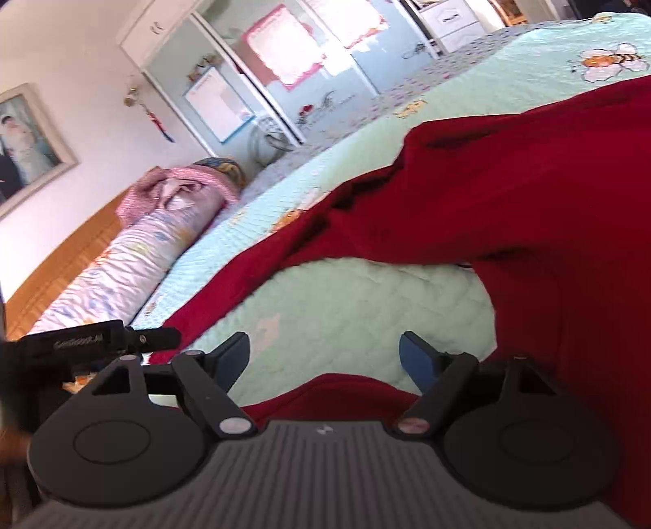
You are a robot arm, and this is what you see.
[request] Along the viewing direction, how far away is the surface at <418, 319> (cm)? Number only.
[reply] 15.5
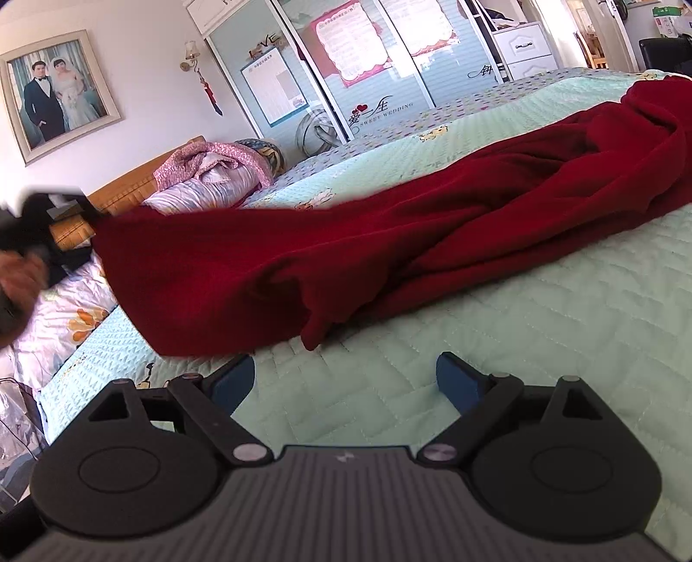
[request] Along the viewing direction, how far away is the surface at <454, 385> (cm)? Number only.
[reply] 10.3
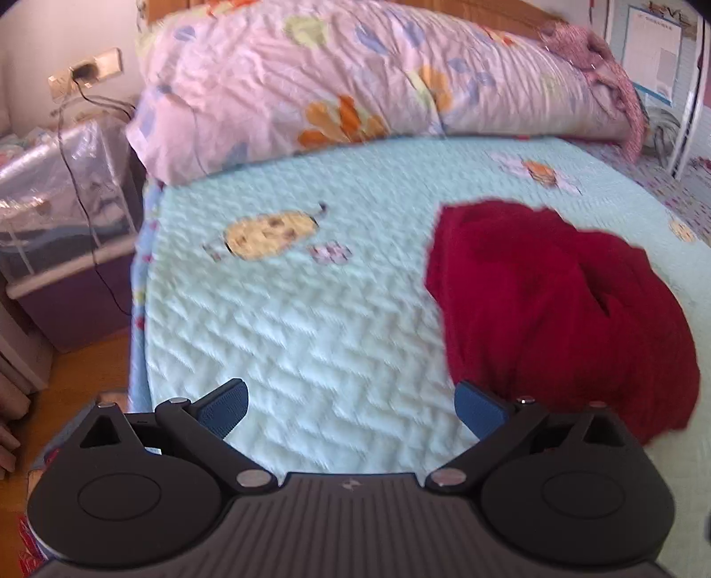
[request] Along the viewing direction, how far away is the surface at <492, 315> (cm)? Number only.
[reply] 16.8
